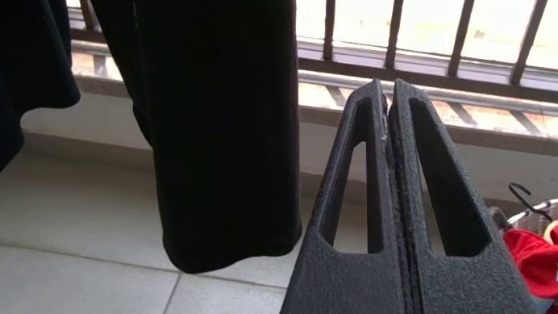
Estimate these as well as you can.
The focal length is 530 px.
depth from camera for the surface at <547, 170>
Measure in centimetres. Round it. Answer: around 101 cm
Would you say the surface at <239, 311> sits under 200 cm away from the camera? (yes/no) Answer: yes
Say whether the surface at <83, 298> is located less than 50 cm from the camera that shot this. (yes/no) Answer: no
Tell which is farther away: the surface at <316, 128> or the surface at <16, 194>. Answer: the surface at <16, 194>
